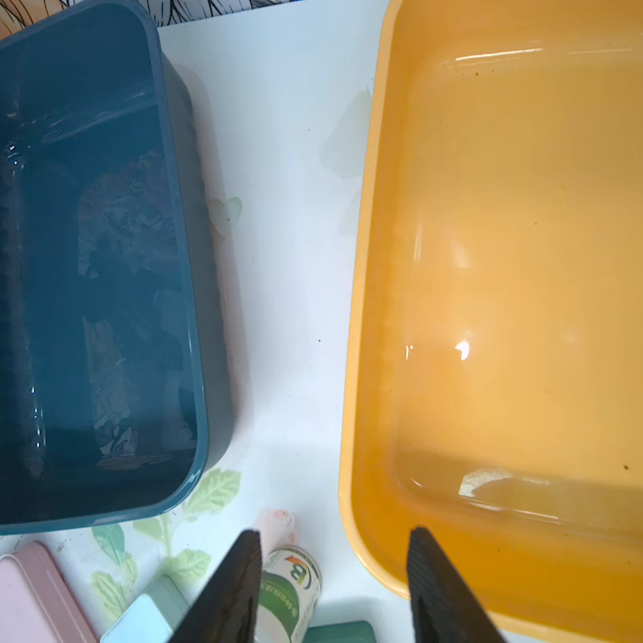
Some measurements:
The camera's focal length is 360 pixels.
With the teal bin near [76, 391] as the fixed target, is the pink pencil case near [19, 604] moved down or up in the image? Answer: up
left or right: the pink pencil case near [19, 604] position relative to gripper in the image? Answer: left
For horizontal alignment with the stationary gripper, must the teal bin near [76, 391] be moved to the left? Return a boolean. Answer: false
